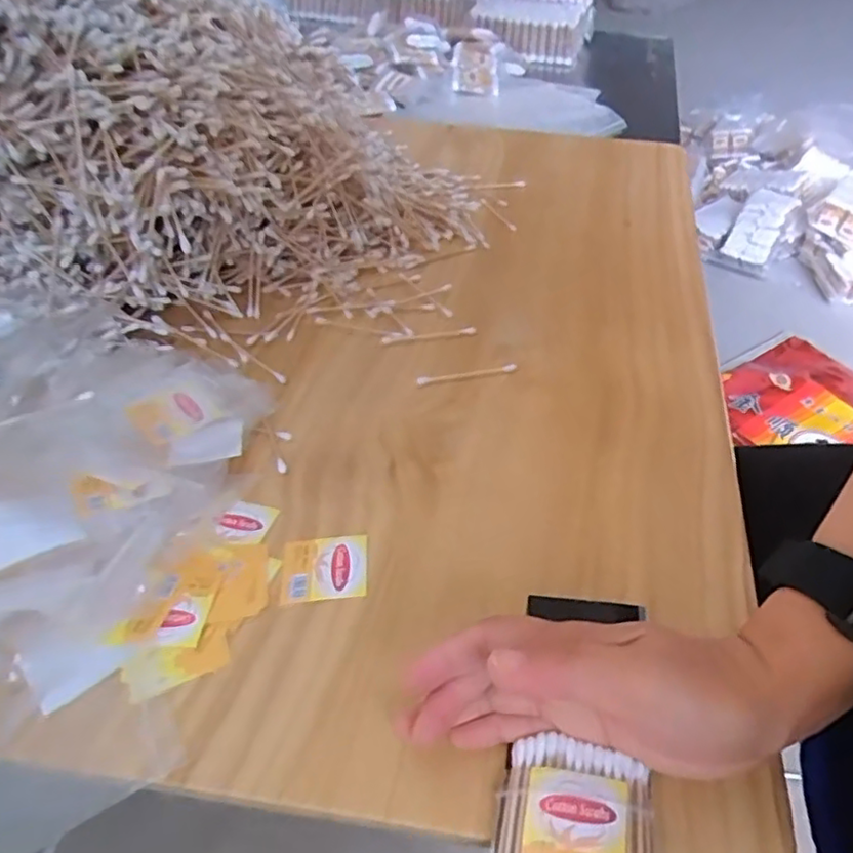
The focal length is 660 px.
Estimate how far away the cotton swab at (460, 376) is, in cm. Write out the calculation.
Edge pixels: (416, 383), (516, 368)
Real size ≈ 7.2 cm
Apparent size = sqrt((516 - 416)^2 + (383 - 368)^2) = 101 px
Depth = focal length * real size / apparent size = 660 * 7.2 / 101 = 47.0 cm
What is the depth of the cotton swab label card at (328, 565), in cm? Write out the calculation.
Edge pixels: (280, 571), (367, 571)
Real size ≈ 4.6 cm
Apparent size = 367 - 280 = 87 px
Depth = focal length * real size / apparent size = 660 * 4.6 / 87 = 34.9 cm
